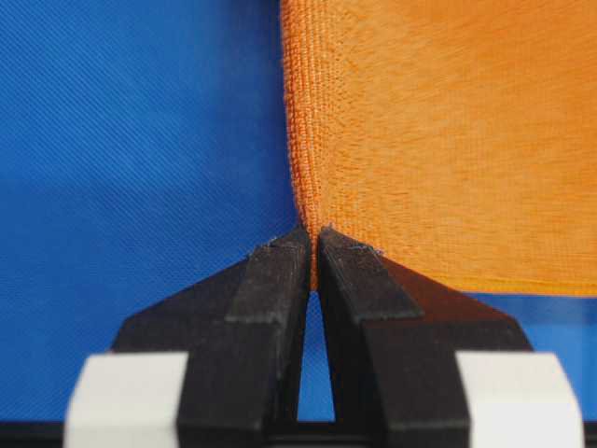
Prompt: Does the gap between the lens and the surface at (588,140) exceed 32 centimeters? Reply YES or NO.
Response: NO

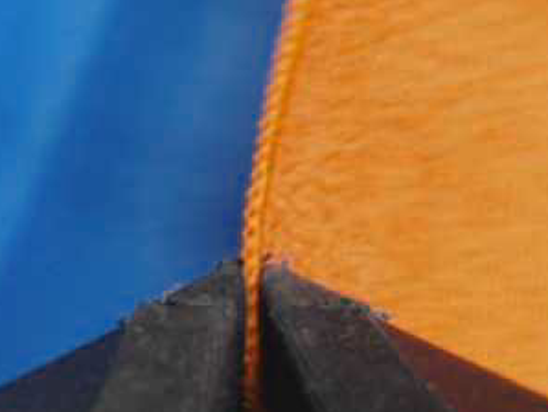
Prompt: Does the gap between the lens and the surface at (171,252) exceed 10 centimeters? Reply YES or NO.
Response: YES

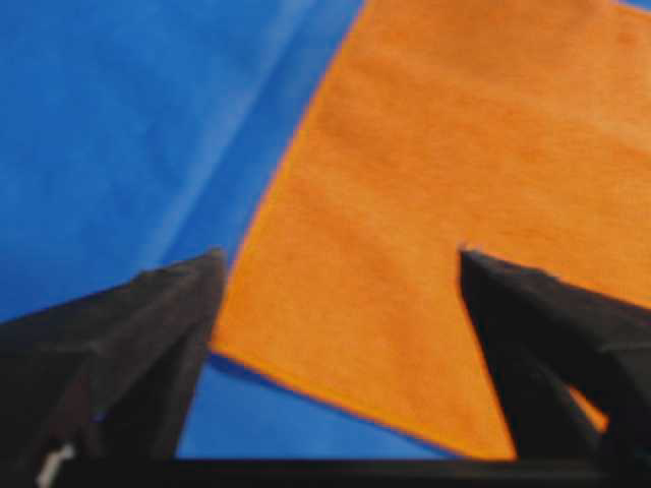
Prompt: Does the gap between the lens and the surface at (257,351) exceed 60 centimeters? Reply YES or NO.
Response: NO

